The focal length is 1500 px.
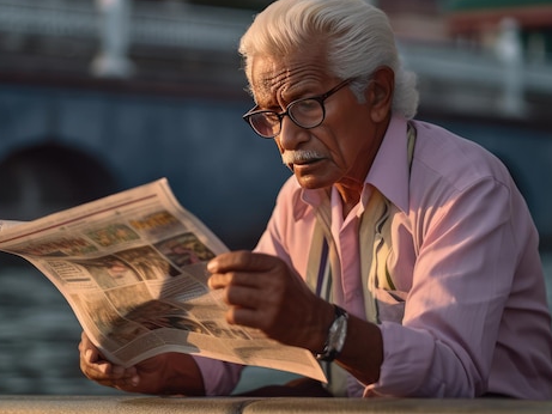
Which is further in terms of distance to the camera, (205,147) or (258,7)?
(258,7)

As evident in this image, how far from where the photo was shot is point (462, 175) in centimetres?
215

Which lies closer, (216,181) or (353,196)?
(353,196)

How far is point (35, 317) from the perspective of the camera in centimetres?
813

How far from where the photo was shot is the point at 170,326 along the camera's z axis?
7.09 ft

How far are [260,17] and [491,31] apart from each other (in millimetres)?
24946

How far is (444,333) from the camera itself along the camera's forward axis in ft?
6.74

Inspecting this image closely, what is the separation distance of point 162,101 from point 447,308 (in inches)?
522

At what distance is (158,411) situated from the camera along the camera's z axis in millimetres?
2151

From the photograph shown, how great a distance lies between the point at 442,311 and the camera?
205 centimetres

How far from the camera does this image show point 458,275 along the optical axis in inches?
81.5

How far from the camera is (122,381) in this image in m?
2.38

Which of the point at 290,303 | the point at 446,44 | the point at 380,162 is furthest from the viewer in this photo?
the point at 446,44

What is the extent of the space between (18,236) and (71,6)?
12.6 meters

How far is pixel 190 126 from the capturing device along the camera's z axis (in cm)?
1545

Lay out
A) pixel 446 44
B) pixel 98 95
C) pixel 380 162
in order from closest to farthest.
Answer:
1. pixel 380 162
2. pixel 98 95
3. pixel 446 44

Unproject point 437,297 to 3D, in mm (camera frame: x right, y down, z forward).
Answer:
(221, 124, 2068)

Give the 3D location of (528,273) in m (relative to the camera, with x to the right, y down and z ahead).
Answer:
(0.38, 0.10, 2.25)

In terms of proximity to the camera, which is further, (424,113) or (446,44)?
(446,44)

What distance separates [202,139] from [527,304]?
44.0 ft

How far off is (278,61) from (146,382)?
570 mm

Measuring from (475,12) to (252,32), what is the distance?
80.2ft

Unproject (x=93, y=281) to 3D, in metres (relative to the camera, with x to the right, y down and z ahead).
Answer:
(-0.26, 0.11, 2.14)
